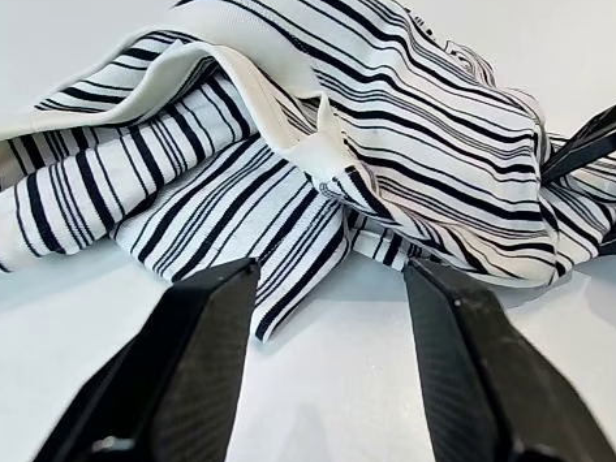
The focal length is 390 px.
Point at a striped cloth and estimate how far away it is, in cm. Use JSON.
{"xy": [414, 158], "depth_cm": 18.7}
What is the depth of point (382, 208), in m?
0.143
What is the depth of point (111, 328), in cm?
13.6
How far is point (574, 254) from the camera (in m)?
0.180
